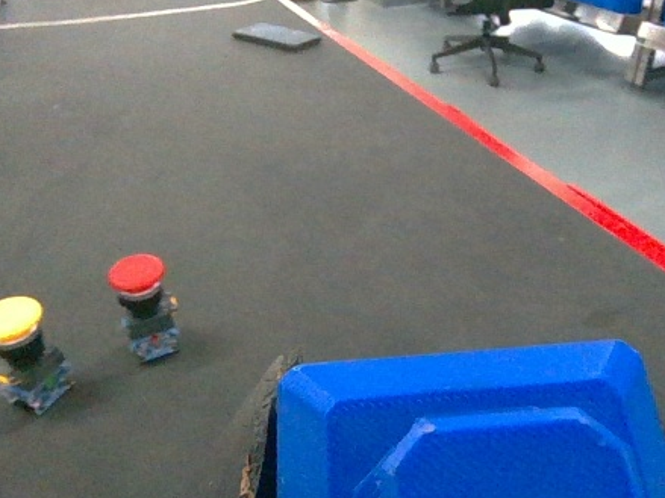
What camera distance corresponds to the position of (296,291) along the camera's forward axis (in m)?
0.545

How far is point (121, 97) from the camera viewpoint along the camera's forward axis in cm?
94.9

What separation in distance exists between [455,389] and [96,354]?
466mm

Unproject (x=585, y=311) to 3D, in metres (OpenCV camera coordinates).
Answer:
(0.217, 0.054, 0.509)

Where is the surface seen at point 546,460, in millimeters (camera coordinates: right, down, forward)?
(23, 23, 64)

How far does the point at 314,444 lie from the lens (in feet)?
0.225

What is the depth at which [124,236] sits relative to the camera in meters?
0.633

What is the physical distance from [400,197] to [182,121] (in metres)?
0.359

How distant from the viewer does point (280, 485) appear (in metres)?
0.075

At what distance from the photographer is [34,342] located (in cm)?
41.9

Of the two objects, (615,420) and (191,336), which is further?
(191,336)

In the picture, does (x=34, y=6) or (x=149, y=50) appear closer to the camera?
(x=149, y=50)

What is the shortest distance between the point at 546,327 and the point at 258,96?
2.009ft

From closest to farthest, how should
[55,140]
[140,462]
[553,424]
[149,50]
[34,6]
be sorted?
[553,424], [140,462], [55,140], [149,50], [34,6]

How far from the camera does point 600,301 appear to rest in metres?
0.517

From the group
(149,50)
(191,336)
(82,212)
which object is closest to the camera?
(191,336)

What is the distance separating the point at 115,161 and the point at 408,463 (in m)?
0.774

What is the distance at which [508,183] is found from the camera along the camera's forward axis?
69.8cm

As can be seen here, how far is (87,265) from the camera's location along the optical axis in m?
0.590

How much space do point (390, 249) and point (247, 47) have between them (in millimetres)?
684

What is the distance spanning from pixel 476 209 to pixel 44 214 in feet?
1.506

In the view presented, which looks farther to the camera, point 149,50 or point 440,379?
point 149,50

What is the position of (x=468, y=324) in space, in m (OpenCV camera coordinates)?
(0.113, 0.063, 0.500)
